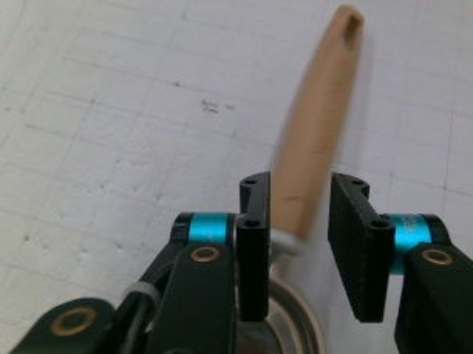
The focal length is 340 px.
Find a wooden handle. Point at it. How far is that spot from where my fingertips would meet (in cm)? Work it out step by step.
Where the fingertips would meet: at (297, 207), depth: about 11.4 cm
Wooden handle: at (302, 170), depth: about 12.7 cm
Ahead = object depth - fingertip depth = 12.7 - 11.4 = 1.3 cm
Right of the fingertips: about 0.3 cm
Down from the fingertips: about -1.3 cm
Distance = sqrt(ahead^2 + right^2 + down^2) = sqrt(1.3^2 + 0.3^2 + (-1.3)^2) = 1.9 cm
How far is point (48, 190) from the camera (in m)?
0.14
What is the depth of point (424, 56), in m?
0.17
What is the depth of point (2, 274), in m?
0.13
